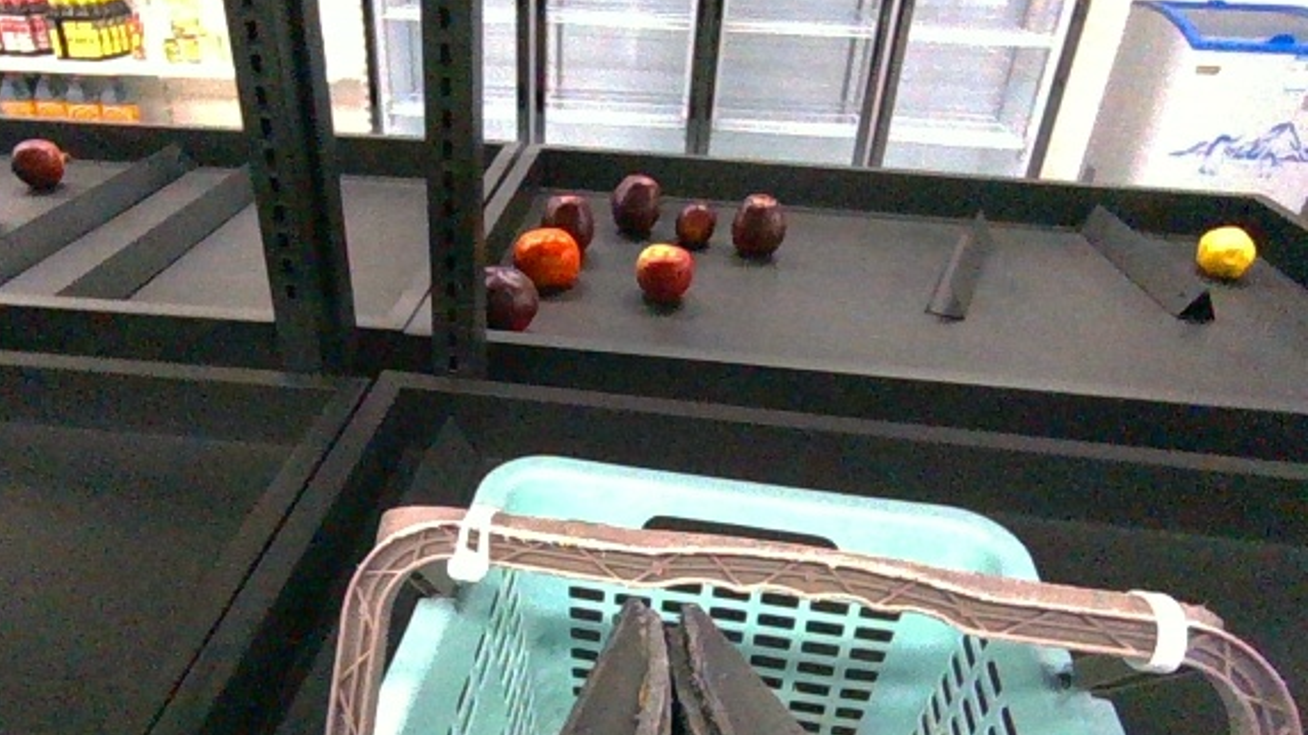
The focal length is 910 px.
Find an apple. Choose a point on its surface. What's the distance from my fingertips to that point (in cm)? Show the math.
Where the fingertips would meet: at (655, 627), depth: about 10.2 cm
Apple: at (665, 265), depth: about 119.8 cm
Ahead = object depth - fingertip depth = 119.8 - 10.2 = 109.6 cm
Right of the fingertips: about 10.9 cm
Down from the fingertips: about -24.3 cm
Distance = sqrt(ahead^2 + right^2 + down^2) = sqrt(109.6^2 + 10.9^2 + (-24.3)^2) = 112.8 cm
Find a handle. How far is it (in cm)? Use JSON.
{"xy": [1083, 619], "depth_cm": 26.0}
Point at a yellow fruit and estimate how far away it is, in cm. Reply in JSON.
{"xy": [1224, 252], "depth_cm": 130.7}
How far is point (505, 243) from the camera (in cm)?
132.8
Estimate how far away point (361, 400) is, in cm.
83.3
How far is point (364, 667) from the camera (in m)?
0.294
